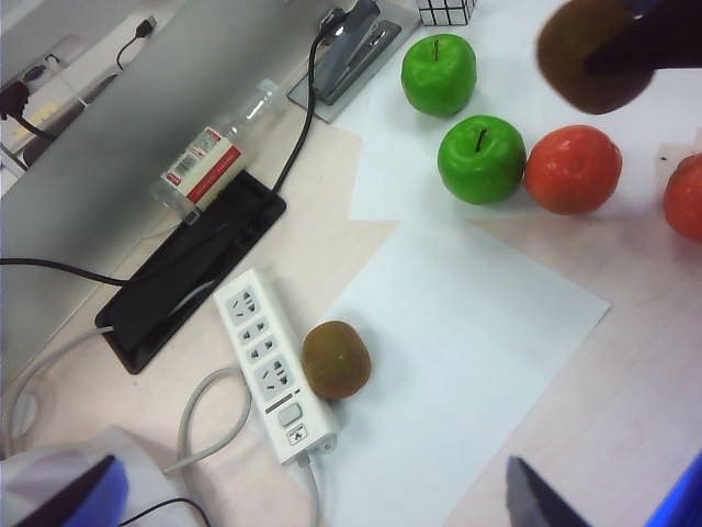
(1) Checking alignment with the brown kiwi located at (584, 24): does the arm go left or right?
Solution: Looks like right.
(2) How far are the fingers' ends from the power strip located at (301, 423)?
Solution: The gap is 36.6 centimetres.
(3) How much farther forward along the gripper's pointing direction is the brown kiwi located at (584, 24) than the fingertips?
Solution: Around 24.8 centimetres to go.
(4) how much up/down does the arm need to go, in the end effector's frame, to face the brown kiwi located at (584, 24) straight on
Solution: A correction of 6.1 centimetres up.
